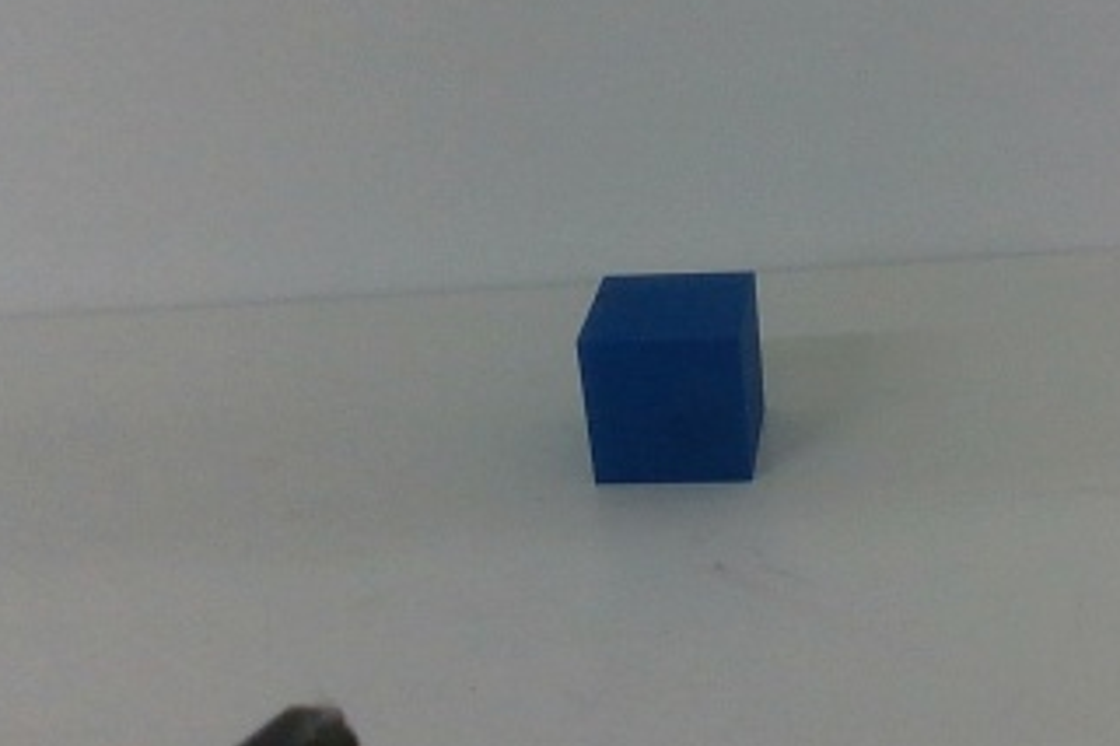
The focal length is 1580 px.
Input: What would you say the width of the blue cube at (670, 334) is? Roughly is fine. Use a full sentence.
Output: The blue cube at (670, 334) has a width of 5 centimeters.
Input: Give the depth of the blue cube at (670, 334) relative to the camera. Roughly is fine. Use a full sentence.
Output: The estimated depth of the blue cube at (670, 334) from the camera is 47 centimeters.
